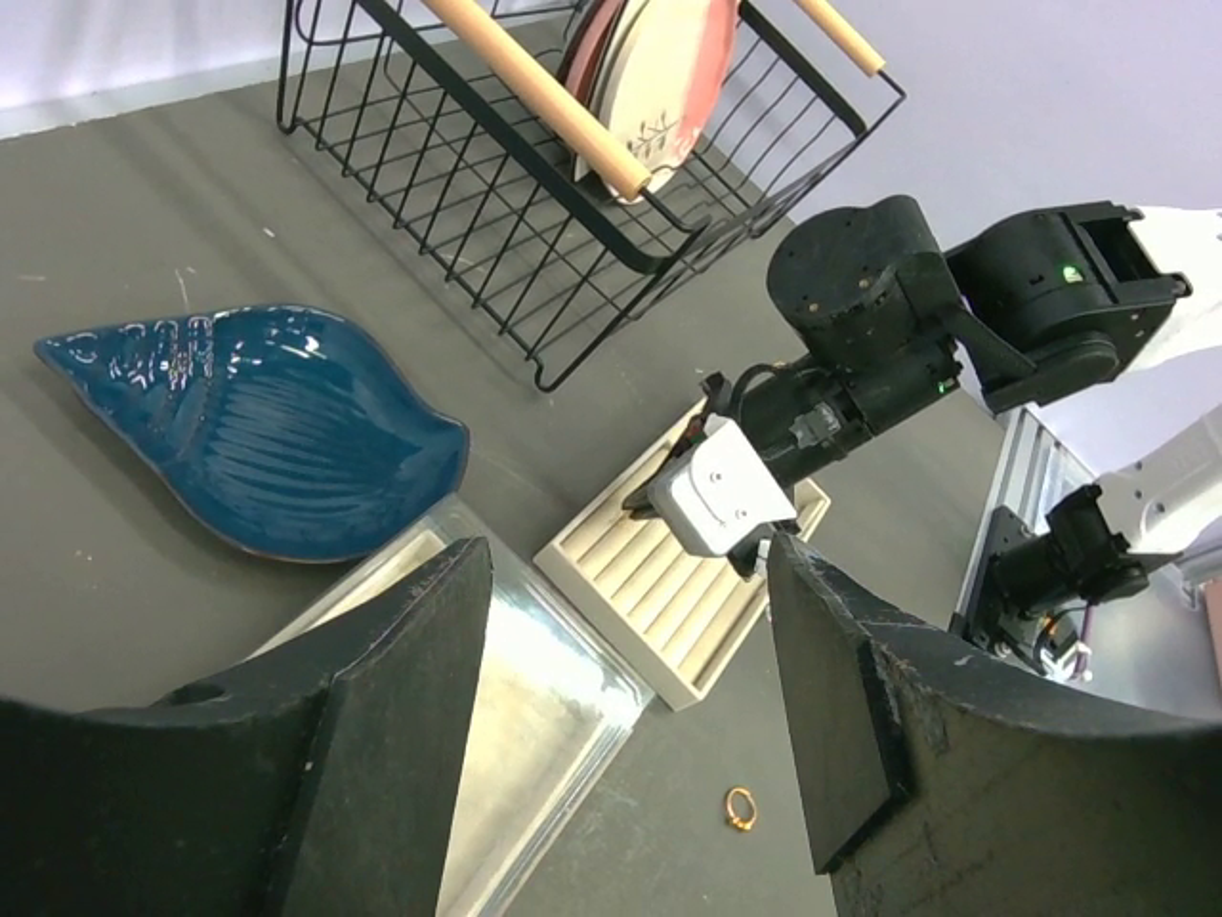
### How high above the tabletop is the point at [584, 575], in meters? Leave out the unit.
0.029

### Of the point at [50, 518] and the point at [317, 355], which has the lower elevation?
point at [50, 518]

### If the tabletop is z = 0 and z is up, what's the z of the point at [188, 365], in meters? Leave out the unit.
0.020

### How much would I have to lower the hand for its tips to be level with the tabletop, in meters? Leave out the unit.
0.284

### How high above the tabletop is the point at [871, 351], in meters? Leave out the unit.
0.232

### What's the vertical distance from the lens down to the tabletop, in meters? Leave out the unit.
0.402

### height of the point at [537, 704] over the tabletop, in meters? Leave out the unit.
0.045

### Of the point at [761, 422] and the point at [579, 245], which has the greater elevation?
point at [761, 422]

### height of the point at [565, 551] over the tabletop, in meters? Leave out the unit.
0.016

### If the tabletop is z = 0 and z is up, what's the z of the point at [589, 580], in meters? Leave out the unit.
0.028

